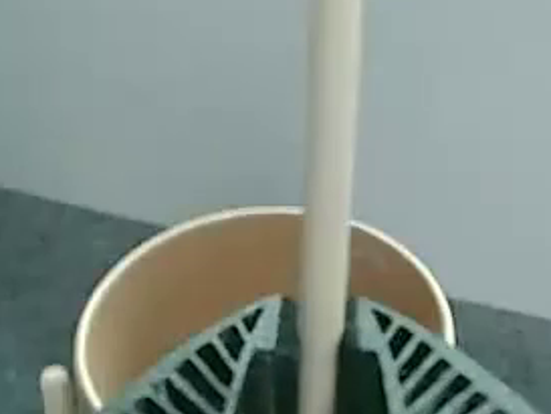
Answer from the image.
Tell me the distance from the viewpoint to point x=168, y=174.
Roughly 19.6 inches
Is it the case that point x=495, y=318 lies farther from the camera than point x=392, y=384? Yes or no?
Yes
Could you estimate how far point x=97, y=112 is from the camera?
Roughly 19.4 inches
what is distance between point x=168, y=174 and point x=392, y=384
Roughly 15.7 inches
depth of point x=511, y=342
Roughly 17.7 inches
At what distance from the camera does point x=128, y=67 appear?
Roughly 18.5 inches
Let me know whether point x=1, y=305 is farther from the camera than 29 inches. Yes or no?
No
